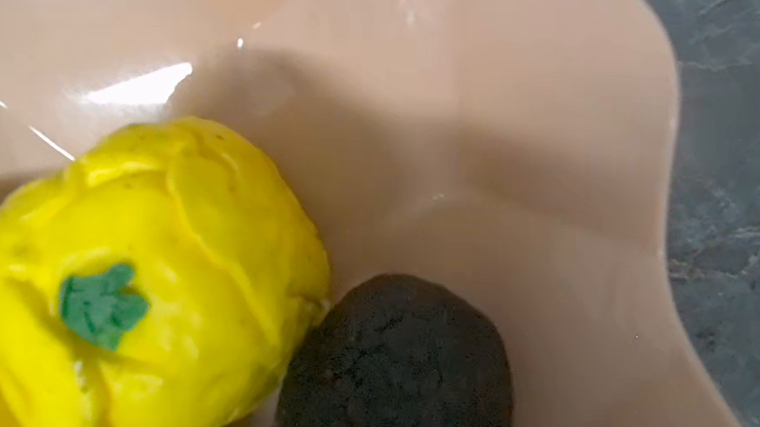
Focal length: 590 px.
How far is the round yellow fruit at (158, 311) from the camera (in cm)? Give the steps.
Real span ≈ 5.1 cm
Edge pixels: (72, 164), (225, 424)
Span in pixels = √((225 − 72)² + (424 − 164)²) = 302 px
Depth = focal length × real span / span in pixels = 590 × 5.1 / 302 = 10.0 cm
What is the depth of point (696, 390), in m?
0.109
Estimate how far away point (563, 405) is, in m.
0.126
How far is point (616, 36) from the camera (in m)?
0.108
